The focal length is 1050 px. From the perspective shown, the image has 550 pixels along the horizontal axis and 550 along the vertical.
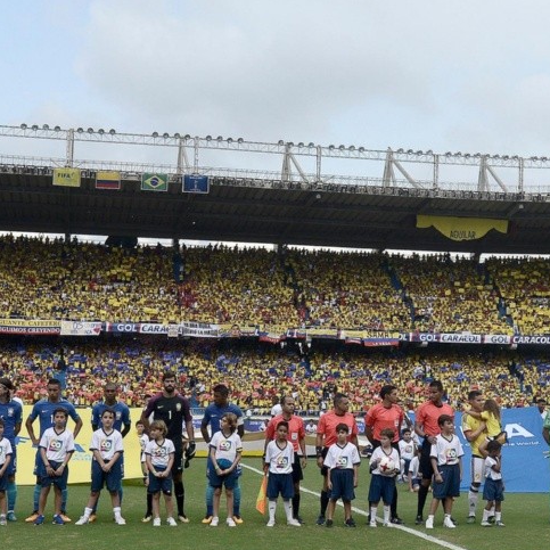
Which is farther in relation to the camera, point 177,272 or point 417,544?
point 177,272

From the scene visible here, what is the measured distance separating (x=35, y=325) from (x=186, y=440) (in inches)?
1091

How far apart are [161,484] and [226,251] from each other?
34489 mm

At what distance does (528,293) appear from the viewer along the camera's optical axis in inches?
1883

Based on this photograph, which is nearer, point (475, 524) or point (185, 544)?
point (185, 544)

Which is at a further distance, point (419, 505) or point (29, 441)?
point (29, 441)

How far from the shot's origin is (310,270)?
48.2 meters

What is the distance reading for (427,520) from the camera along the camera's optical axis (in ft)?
47.7

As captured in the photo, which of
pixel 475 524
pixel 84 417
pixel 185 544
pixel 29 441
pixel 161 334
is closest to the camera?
pixel 185 544

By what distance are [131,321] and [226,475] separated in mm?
28574

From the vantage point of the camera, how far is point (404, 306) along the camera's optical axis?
152 feet

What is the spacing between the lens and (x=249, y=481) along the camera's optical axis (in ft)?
70.9

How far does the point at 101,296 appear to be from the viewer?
44336mm

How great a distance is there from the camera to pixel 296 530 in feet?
45.9

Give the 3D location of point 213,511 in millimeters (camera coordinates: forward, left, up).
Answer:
(14648, 835, -3246)

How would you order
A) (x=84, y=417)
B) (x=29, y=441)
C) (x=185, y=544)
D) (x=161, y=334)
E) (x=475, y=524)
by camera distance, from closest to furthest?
(x=185, y=544)
(x=475, y=524)
(x=29, y=441)
(x=84, y=417)
(x=161, y=334)

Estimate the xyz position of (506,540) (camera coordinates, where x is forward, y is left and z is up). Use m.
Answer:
(13.07, -2.88, -3.30)

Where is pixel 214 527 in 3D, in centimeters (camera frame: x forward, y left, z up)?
(1412, 79, -334)

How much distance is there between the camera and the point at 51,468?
46.9 feet

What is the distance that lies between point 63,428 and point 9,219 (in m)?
33.1

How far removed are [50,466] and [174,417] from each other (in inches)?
71.0

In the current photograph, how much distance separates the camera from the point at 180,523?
14.6 meters

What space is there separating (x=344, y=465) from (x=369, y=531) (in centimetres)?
94
